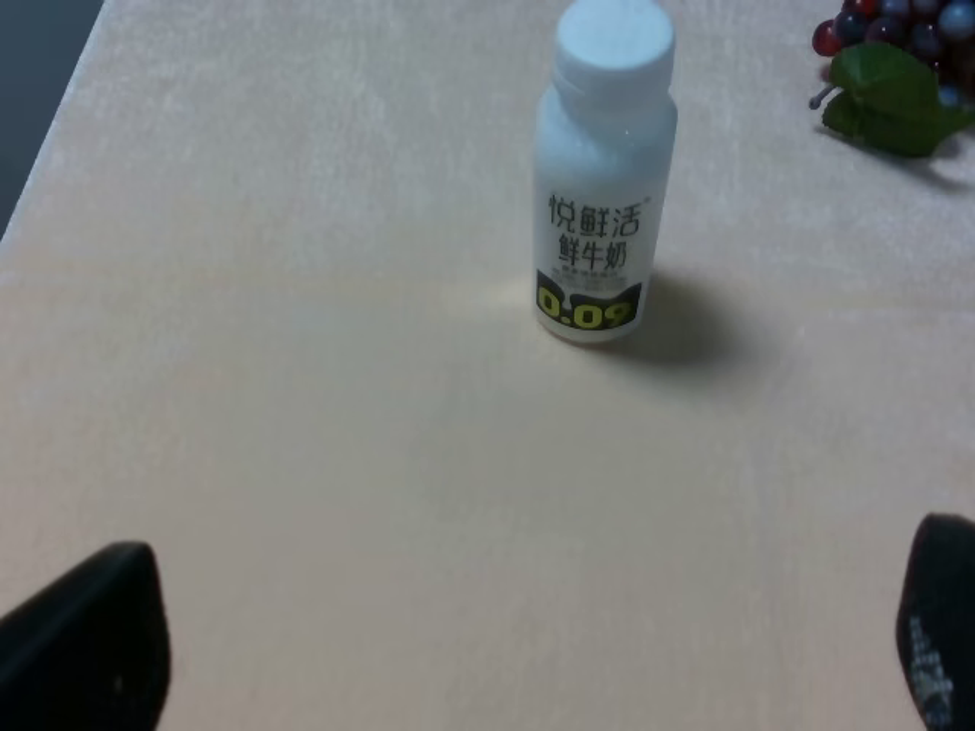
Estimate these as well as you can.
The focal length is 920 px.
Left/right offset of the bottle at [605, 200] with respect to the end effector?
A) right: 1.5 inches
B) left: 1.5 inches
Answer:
A
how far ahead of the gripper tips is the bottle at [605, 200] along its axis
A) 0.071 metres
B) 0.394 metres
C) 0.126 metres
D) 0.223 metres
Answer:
D
